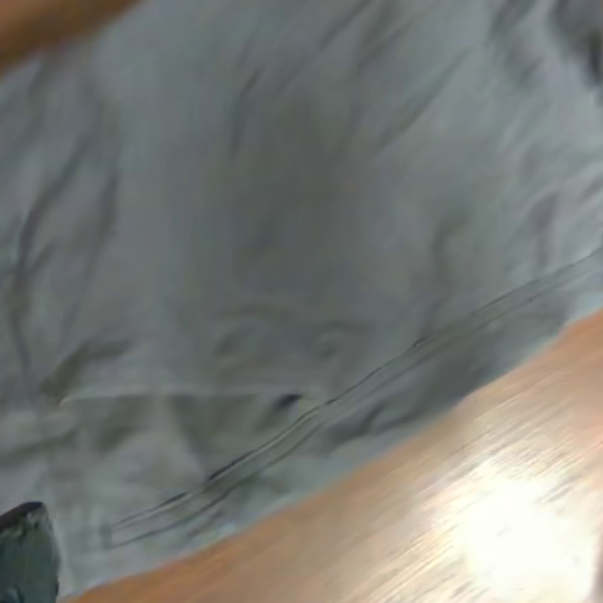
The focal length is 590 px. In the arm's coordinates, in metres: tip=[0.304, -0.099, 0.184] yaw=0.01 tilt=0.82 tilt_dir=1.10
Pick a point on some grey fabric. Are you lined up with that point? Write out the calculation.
Grey fabric: pixel (243, 225)
Where the gripper would land, going straight down: (146, 489)
Gap right in the picture: about 0.041 m
Gap up in the picture: about 0.143 m
Picture right, in the arm's axes = (cos(yaw), sin(yaw)) = (cos(0.01), sin(0.01)) = (1.000, 0.010)
Picture up, in the arm's axes = (-sin(yaw), cos(yaw)) = (-0.010, 1.000)
Move = gap right * picture right + gap up * picture up = 0.041 * (1.000, 0.010) + 0.143 * (-0.010, 1.000) = (0.040, 0.143) m
New position = tip + move = (0.304, -0.099) + (0.040, 0.143) = (0.344, 0.044) m
Distance to move = sqrt(0.040^2 + 0.143^2) = 0.148 m
Lined up (within 0.02 m)? 0.148 >= 0.02, so no
